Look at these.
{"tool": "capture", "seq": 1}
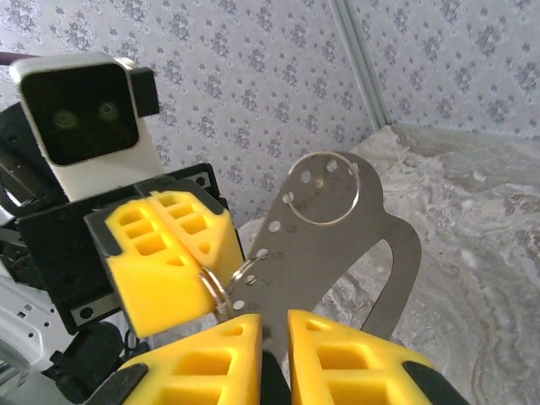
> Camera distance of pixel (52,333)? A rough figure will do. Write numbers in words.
Forty-one centimetres.
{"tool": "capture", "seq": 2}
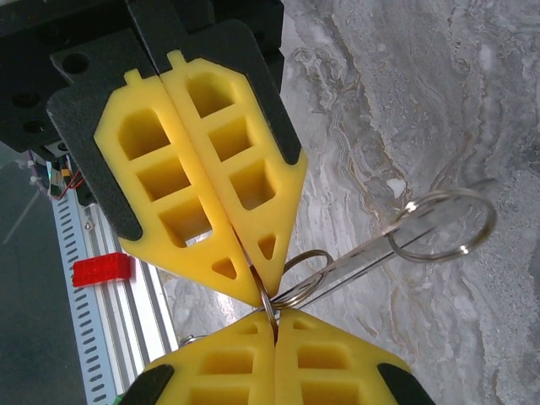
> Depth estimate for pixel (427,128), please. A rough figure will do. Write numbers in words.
Thirty-six centimetres.
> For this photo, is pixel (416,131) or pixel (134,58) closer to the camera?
Pixel (134,58).
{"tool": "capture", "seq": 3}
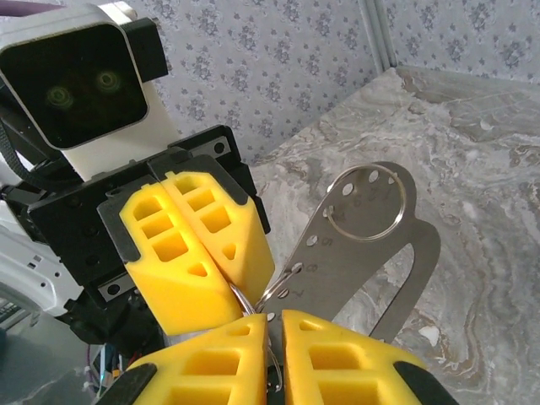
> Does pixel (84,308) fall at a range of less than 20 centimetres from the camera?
No.
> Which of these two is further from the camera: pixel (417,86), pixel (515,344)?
Pixel (417,86).
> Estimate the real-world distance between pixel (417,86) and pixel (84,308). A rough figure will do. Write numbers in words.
Seventy-two centimetres.
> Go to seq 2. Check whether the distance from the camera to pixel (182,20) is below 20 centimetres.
Yes.
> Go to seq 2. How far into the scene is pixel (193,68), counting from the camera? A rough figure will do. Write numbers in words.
Eight centimetres.
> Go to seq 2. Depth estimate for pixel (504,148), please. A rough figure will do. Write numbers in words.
Thirty-three centimetres.
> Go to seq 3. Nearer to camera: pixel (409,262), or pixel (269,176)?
Pixel (409,262).
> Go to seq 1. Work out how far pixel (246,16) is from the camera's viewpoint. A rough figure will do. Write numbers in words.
Seventy centimetres.
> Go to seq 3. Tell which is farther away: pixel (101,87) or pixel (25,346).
Pixel (25,346).
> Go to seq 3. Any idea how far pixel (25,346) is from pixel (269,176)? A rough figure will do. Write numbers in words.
Sixty-one centimetres.
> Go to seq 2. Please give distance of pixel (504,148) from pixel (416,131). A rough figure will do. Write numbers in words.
Nine centimetres.
